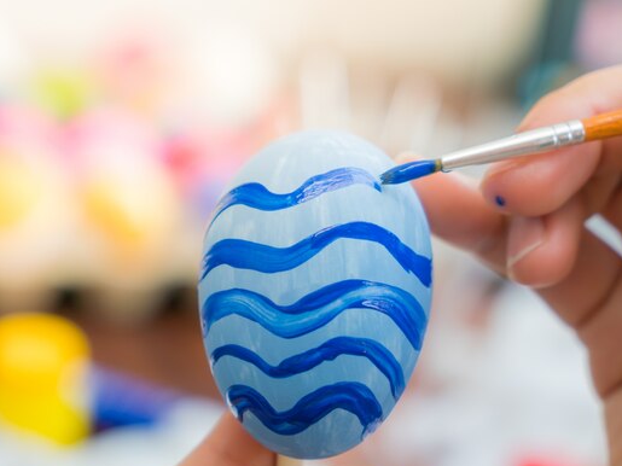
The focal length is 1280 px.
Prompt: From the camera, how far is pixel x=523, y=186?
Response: Roughly 25.3 centimeters.

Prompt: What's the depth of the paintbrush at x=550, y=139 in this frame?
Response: 24.1 centimeters or so.

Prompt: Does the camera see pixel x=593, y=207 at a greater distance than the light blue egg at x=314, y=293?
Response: yes

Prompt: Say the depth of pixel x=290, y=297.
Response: Depth: 22.6 centimeters.

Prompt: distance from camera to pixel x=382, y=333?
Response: About 23.0 centimeters.

